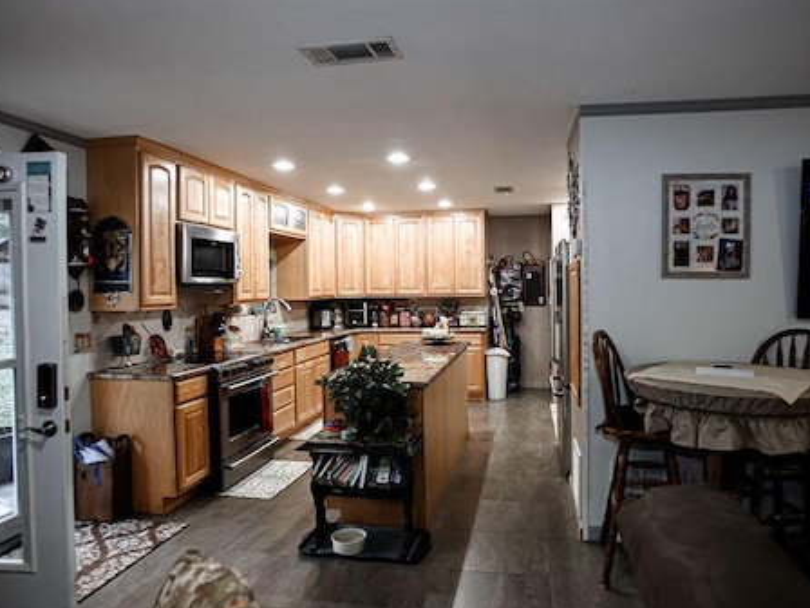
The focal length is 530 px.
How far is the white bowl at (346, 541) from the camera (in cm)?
284.6
